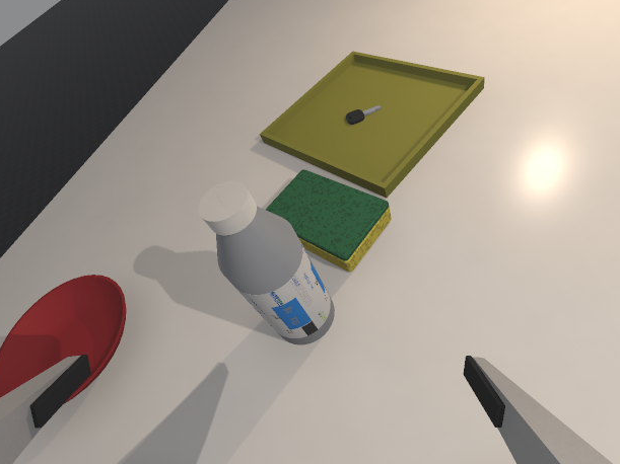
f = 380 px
Which is more close to camera, the key at <359, 114> or pixel <470, 285>?
pixel <470, 285>
Which is more close to camera, the bottle at <267, 263> or the sponge at <332, 218>?
bottle
Which is more close to camera, the tray at <382, 132> or pixel <222, 333>?
pixel <222, 333>
Which is more close to camera, the bowl at <63, 332> or pixel <599, 196>?
pixel <599, 196>
Which is more close to camera, pixel <217, 326> or pixel <65, 292>?
pixel <217, 326>
